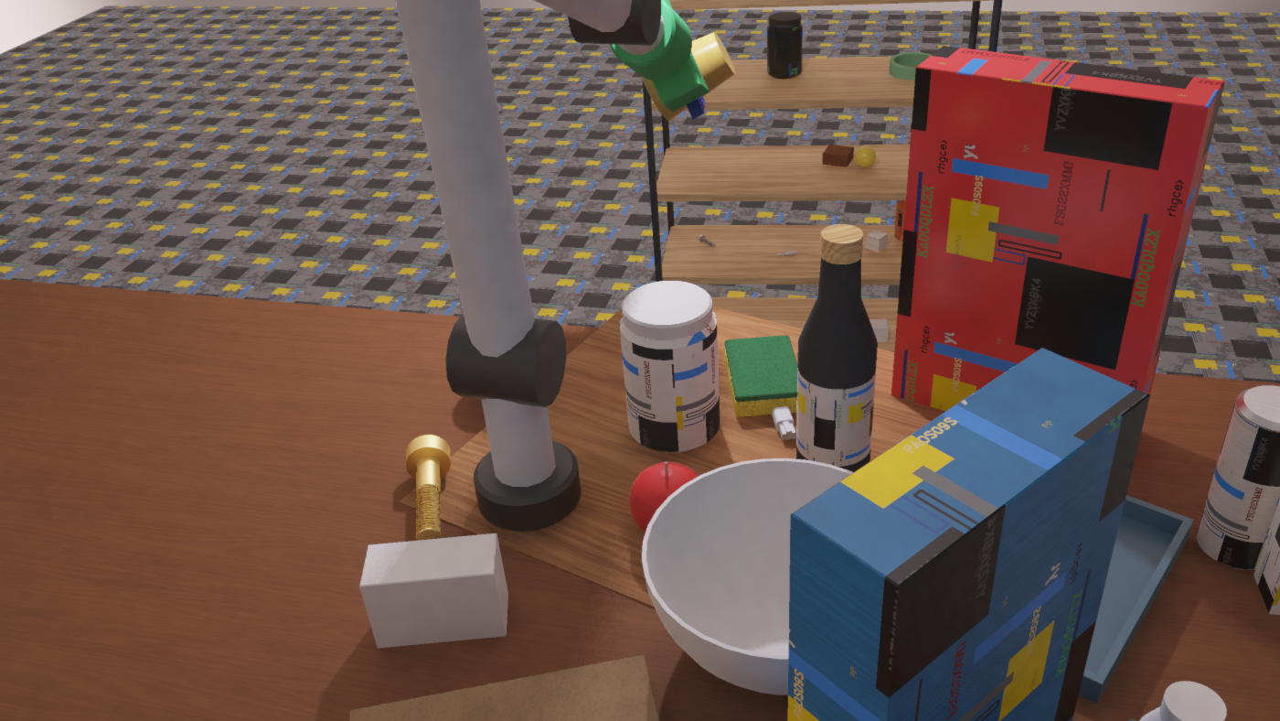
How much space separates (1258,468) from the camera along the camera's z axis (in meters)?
0.742

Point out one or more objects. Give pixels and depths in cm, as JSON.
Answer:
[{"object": "bottle", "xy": [837, 360], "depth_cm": 80.4}, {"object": "plug", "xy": [784, 422], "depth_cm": 95.7}]

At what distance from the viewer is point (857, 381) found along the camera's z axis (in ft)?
2.675

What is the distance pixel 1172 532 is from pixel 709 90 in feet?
2.249

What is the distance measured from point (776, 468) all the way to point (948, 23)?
450.1 cm

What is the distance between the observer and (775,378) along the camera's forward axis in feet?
3.256

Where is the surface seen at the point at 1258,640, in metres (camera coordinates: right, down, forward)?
(0.423, 0.191, 0.741)

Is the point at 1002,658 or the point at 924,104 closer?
the point at 1002,658

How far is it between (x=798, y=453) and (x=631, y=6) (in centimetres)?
43.3

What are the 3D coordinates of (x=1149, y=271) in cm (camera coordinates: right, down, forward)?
(37.8, -6.6, 80.3)

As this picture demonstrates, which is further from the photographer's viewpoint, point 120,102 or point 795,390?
point 120,102

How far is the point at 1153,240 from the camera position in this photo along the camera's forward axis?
0.790 meters

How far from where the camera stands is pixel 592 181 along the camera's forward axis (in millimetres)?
3667

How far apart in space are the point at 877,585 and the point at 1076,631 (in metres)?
0.218

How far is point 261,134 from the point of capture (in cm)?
424.4

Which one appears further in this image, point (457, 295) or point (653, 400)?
point (457, 295)

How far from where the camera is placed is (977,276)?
0.887 meters

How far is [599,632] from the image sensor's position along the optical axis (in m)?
0.786
